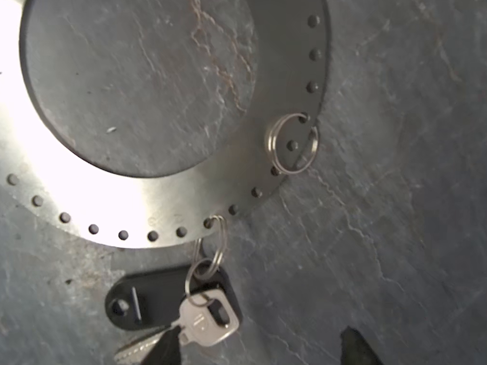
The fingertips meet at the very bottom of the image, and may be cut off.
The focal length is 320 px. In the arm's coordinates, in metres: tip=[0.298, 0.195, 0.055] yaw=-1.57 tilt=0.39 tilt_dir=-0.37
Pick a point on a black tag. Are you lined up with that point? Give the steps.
Black tag: at (143, 301)
Where the gripper would land: (244, 283)
Error right in the image ≈ -0.041 m
Error up in the image ≈ -0.005 m
Image right, in the arm's axes = (cos(yaw), sin(yaw)) = (cos(-1.57), sin(-1.57)) = (0.001, -1.000)
Image up, in the arm's axes = (-sin(yaw), cos(yaw)) = (1.000, 0.001)
Move = error right · image right + error up · image up = -0.041 · (0.001, -1.000) + (-0.005) · (1.000, 0.001) = (-0.005, 0.041) m
Goal = tip + move = (0.298, 0.195) + (-0.005, 0.041) = (0.293, 0.236) m
Length of the move = √((-0.005)² + 0.041²) = 0.041 m
Lined up (within 0.02 m)? 0.041 ≥ 0.02, so no
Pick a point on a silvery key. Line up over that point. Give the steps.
Silvery key: at (208, 321)
Where the gripper would land: (244, 283)
Error right in the image ≈ -0.015 m
Error up in the image ≈ -0.014 m
Image right, in the arm's axes = (cos(yaw), sin(yaw)) = (cos(-1.57), sin(-1.57)) = (0.001, -1.000)
Image up, in the arm's axes = (-sin(yaw), cos(yaw)) = (1.000, 0.001)
Move = error right · image right + error up · image up = -0.015 · (0.001, -1.000) + (-0.014) · (1.000, 0.001) = (-0.014, 0.015) m
Goal = tip + move = (0.298, 0.195) + (-0.014, 0.015) = (0.284, 0.210) m
Length of the move = √((-0.014)² + 0.015²) = 0.021 m
Lined up already (within 0.02 m)? 0.021 ≥ 0.02, so no
